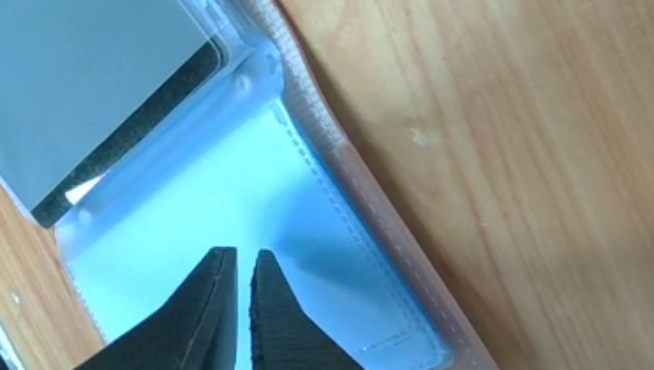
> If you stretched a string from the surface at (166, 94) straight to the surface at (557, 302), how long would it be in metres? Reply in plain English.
Estimated: 0.086 m.
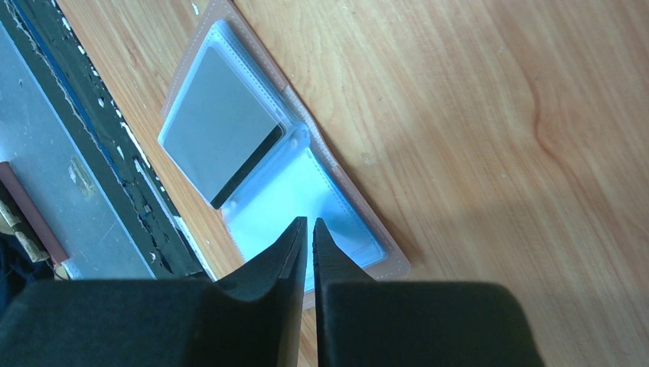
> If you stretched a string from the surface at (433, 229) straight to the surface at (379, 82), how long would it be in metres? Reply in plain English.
Estimated: 0.064 m.
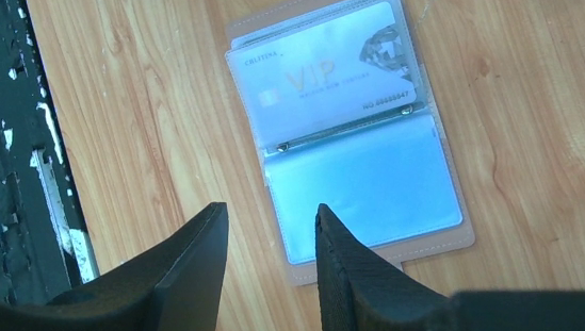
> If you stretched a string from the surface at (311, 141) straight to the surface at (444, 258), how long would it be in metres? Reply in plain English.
Estimated: 0.097 m.
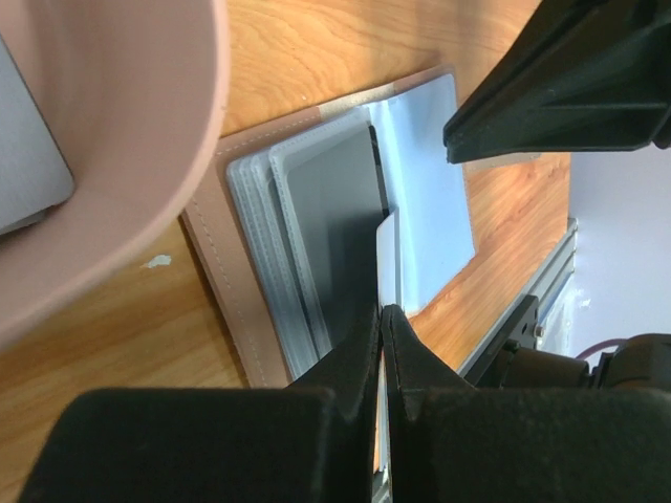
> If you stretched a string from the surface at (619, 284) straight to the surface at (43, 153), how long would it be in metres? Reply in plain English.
Estimated: 0.630 m.
